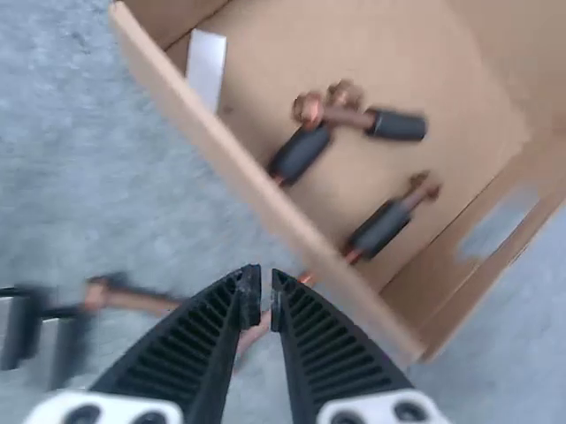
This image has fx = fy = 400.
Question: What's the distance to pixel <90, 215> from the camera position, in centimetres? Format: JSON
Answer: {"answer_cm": 20.4}

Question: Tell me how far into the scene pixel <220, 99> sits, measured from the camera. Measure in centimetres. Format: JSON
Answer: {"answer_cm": 21.9}

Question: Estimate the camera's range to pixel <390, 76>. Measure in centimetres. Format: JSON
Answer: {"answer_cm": 24.8}

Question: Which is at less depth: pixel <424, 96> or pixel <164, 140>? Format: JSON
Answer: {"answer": "pixel <164, 140>"}

